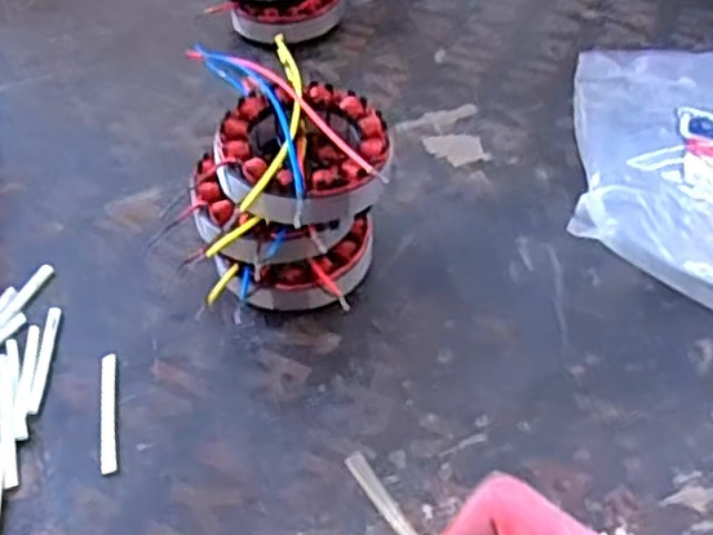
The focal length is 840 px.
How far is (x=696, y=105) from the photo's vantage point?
549 mm

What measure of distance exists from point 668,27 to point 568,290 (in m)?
0.27

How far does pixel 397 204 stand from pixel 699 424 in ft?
0.66

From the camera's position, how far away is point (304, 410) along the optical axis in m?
0.42

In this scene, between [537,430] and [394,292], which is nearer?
[537,430]

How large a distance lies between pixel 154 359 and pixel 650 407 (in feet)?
0.81

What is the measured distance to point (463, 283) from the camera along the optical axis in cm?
47.8

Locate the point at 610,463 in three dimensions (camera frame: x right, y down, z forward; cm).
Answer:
(11.5, 9.0, 40.3)

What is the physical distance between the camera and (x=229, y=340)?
448 mm

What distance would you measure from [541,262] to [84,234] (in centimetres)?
26.9

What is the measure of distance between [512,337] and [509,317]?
0.53 inches

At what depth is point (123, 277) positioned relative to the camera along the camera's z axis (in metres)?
0.47

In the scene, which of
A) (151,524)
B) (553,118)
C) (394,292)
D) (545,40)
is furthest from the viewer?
(545,40)

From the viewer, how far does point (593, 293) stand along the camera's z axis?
468 millimetres

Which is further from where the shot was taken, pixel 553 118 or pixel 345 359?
pixel 553 118

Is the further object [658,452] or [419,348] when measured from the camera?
[419,348]

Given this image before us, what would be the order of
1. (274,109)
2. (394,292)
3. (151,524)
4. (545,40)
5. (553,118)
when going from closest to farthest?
(151,524)
(274,109)
(394,292)
(553,118)
(545,40)

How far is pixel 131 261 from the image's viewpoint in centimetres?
48.3

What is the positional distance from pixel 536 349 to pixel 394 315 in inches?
2.95

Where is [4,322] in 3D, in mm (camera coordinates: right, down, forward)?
(-193, 30, 447)

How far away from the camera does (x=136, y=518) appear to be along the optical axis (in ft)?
1.26

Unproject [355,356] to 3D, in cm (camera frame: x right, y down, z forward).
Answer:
(-0.1, 4.6, 44.3)

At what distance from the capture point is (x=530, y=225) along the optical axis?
503 mm
